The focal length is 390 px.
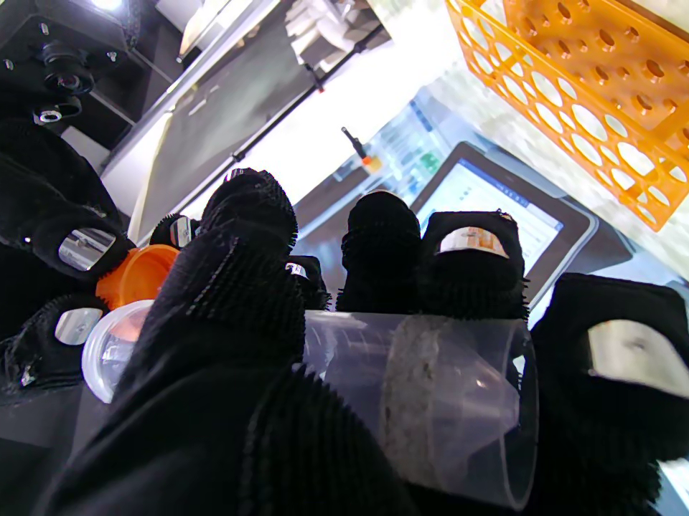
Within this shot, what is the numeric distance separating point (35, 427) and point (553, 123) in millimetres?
3063

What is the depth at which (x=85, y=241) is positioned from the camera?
5.07 inches

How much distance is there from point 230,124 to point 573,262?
1.652 m

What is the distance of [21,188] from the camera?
0.434 feet

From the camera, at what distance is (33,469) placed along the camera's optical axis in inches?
94.51

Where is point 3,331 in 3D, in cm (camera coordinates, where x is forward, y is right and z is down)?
(14.6, -12.1, 2.6)

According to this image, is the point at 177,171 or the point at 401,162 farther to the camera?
the point at 177,171

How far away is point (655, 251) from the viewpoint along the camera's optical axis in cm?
44.5

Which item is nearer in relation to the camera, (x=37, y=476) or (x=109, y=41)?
(x=109, y=41)

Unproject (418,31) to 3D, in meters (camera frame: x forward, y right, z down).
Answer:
(0.610, 0.118, -0.358)

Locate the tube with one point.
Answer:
[430, 402]

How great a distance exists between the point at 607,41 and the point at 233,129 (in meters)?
1.740

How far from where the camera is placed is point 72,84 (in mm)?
167

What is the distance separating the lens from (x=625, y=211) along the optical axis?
43.2cm

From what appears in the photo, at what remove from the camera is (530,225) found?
0.728 metres

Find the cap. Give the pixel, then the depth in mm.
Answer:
(139, 272), 134 mm

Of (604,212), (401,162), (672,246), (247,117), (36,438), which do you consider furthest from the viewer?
(36,438)

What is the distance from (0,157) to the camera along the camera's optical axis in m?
0.140

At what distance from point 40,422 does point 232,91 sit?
2.252 metres
